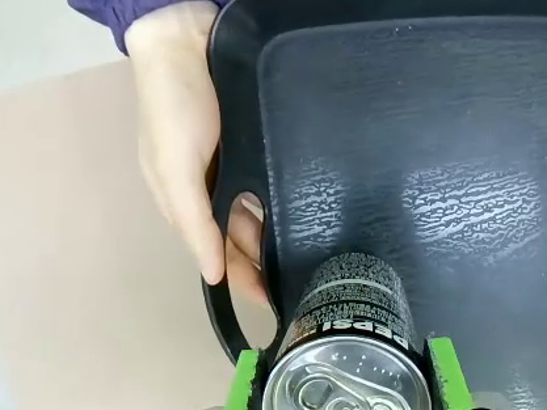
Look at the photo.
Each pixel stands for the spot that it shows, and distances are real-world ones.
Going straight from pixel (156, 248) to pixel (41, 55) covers 45in.
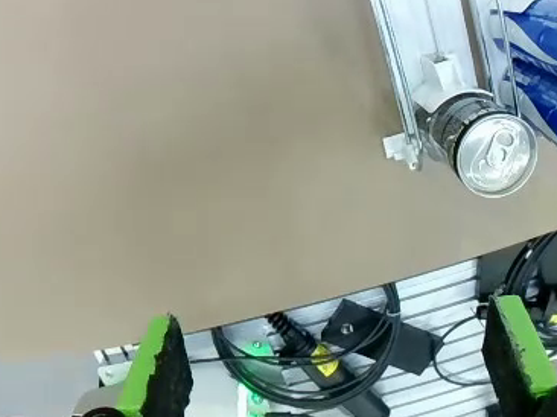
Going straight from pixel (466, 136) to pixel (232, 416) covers 18in.
